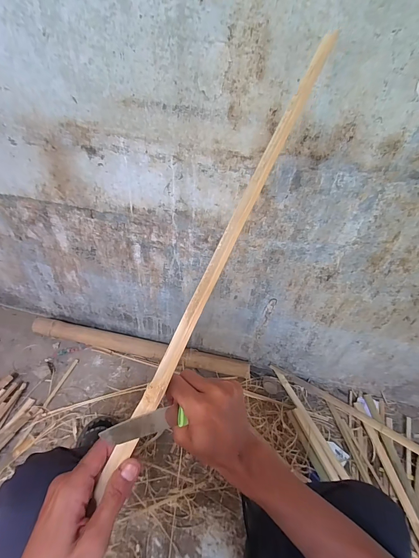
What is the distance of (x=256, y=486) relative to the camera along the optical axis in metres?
0.319

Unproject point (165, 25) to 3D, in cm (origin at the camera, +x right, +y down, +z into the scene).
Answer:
(-7.3, -42.2, 47.6)

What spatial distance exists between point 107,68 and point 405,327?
3.167 ft

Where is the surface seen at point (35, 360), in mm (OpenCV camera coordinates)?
(-671, 314, 1103)

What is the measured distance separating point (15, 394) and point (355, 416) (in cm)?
119.5

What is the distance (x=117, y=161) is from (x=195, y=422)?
592 mm

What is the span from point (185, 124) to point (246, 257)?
13.99 inches

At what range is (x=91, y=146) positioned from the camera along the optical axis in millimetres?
654

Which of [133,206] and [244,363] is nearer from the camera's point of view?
[133,206]

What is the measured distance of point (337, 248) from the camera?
27.48 inches

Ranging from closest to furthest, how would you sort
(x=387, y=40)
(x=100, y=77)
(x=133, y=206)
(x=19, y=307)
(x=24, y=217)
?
1. (x=387, y=40)
2. (x=100, y=77)
3. (x=133, y=206)
4. (x=24, y=217)
5. (x=19, y=307)

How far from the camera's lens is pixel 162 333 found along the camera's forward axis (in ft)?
3.720

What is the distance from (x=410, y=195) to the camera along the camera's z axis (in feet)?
1.898

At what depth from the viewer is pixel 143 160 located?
0.649 meters

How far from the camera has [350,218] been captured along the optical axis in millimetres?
639

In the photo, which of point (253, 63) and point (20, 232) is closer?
point (253, 63)

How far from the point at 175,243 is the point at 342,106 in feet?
1.594

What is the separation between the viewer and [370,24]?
423 millimetres

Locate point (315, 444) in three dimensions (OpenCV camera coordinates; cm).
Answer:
(33.0, 51.6, 88.9)

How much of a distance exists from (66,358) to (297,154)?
106.9 centimetres

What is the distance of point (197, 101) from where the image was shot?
1.778ft

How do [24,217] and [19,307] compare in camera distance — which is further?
[19,307]

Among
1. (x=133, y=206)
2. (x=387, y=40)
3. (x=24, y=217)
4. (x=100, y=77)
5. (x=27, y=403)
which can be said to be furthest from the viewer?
(x=27, y=403)
